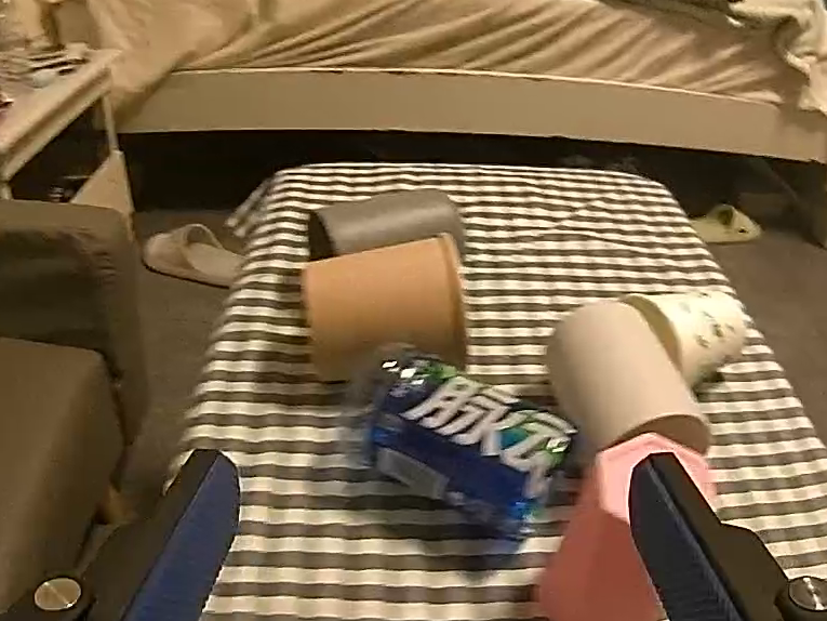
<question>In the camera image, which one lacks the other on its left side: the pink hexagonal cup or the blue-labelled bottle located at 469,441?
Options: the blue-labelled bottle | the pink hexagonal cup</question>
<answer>the blue-labelled bottle</answer>
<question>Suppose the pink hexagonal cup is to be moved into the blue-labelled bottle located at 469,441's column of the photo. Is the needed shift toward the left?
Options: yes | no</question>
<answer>yes</answer>
